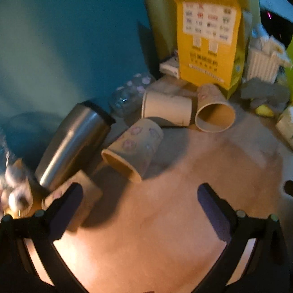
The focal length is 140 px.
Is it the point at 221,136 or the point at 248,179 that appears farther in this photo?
the point at 221,136

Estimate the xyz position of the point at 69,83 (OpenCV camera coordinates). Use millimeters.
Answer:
(-141, -118, 208)

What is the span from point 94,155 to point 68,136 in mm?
72

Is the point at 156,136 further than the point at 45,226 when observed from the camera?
Yes

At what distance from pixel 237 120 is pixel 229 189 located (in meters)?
0.154

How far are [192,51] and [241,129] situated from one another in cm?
20.0

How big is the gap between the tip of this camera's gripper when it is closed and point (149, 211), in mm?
84

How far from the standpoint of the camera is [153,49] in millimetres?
313

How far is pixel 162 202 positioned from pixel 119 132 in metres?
0.161

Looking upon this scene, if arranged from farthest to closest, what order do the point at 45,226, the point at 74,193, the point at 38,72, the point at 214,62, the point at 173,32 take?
the point at 173,32 → the point at 214,62 → the point at 38,72 → the point at 74,193 → the point at 45,226

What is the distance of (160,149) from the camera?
0.242m

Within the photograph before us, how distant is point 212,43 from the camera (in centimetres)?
19.2

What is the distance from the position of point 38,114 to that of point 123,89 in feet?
0.608

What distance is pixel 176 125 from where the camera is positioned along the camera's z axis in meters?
0.240

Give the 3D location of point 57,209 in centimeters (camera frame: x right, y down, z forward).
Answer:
(-5.6, 4.0, 6.8)

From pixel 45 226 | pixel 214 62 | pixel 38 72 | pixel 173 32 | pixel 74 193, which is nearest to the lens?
pixel 45 226

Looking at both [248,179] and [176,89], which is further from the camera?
[176,89]

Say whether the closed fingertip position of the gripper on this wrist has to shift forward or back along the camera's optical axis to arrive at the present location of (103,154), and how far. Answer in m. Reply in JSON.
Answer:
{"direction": "forward", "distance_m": 0.063}

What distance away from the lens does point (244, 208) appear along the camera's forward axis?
0.522 feet

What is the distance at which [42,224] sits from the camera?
5.2 centimetres

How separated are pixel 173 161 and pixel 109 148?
0.353ft

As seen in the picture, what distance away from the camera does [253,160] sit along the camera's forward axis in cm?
19.6

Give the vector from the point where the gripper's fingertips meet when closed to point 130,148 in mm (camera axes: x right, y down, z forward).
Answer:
(-14, -32, 46)

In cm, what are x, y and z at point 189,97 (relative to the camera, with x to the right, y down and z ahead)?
(10.3, -11.6, 30.1)

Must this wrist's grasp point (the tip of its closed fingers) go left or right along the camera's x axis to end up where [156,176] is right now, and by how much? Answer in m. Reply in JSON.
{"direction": "right", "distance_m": 0.023}

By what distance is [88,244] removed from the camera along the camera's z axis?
16.4 centimetres

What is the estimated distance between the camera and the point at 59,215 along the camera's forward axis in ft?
0.217
